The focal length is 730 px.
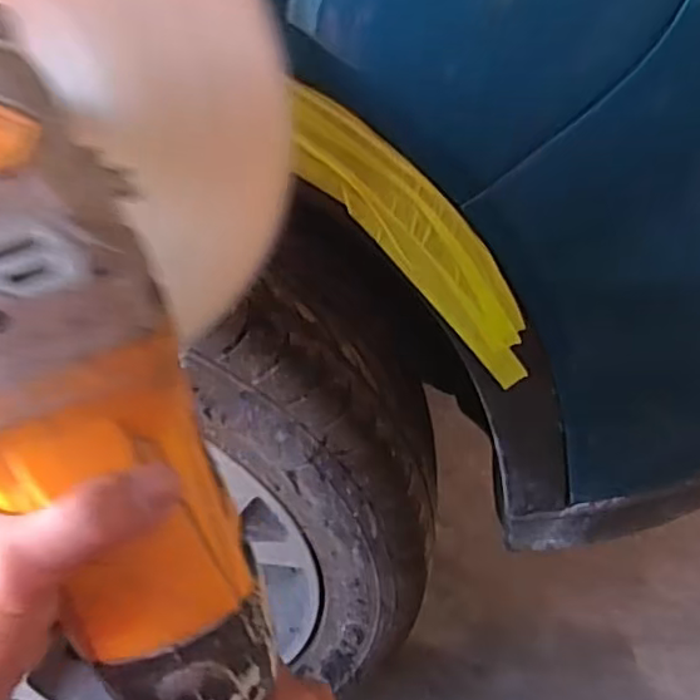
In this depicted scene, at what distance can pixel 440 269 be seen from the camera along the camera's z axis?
1.338 ft

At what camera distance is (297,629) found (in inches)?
26.47

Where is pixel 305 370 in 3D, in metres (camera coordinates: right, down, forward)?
(-0.028, 0.017, 0.506)

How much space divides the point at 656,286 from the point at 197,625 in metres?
0.561

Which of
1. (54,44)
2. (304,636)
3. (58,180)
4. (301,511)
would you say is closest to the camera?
(58,180)

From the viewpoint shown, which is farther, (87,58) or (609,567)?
(609,567)

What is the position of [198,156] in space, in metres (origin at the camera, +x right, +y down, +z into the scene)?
(-0.063, -0.081, 0.340)

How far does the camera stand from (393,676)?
87.0 centimetres

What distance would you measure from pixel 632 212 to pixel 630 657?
0.620 metres

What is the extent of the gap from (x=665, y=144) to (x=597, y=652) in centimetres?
68.1

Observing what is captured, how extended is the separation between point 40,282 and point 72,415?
0.043 metres

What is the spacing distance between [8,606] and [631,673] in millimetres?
919

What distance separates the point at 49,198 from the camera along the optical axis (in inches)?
9.49

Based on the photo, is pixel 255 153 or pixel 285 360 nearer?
pixel 255 153

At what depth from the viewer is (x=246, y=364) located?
490 mm

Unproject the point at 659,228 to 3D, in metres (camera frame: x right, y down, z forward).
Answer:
(0.295, -0.112, 0.681)

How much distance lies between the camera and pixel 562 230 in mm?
762

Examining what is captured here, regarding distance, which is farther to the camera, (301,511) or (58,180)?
(301,511)

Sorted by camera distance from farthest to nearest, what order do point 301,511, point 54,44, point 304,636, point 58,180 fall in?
point 304,636
point 301,511
point 54,44
point 58,180

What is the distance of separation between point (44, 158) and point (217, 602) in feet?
0.560

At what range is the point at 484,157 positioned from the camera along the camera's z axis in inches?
31.36

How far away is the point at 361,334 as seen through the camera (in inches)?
22.79

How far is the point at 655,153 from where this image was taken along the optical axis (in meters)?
0.674
